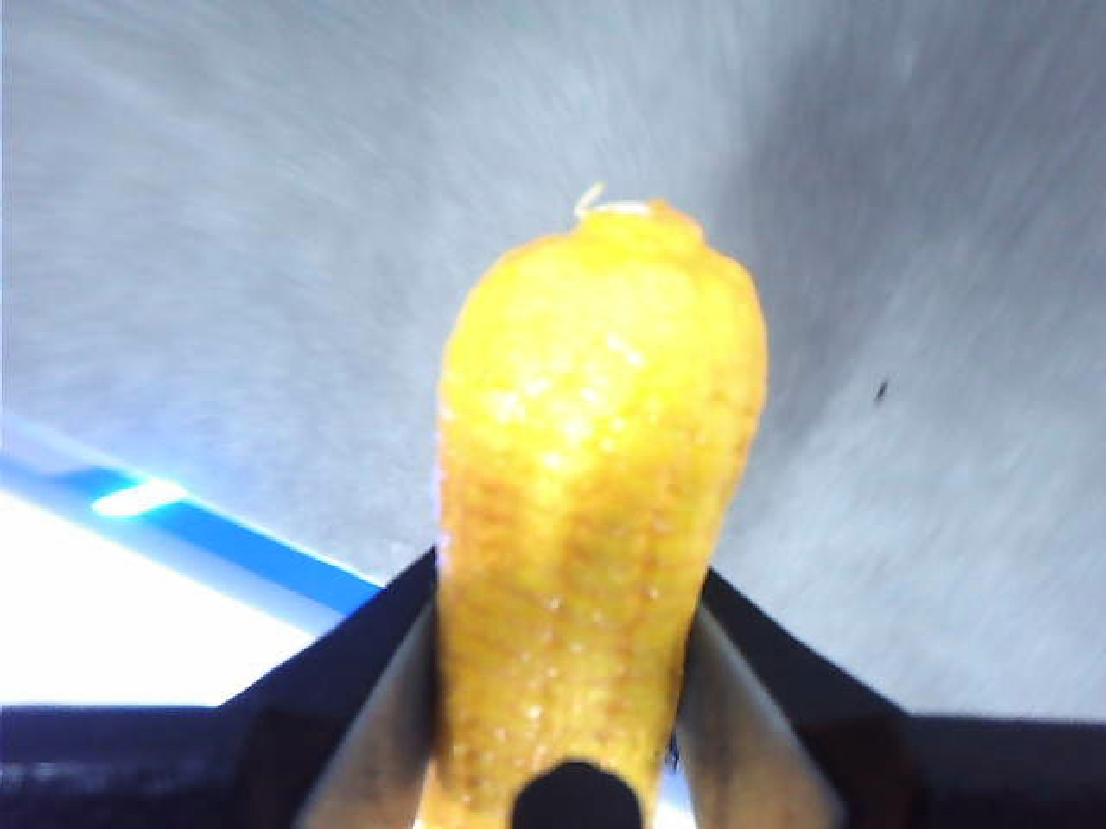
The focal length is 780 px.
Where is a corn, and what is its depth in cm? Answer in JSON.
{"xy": [600, 392], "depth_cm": 8.6}
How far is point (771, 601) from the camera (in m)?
0.27
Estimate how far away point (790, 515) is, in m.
0.26
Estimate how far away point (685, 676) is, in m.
0.11
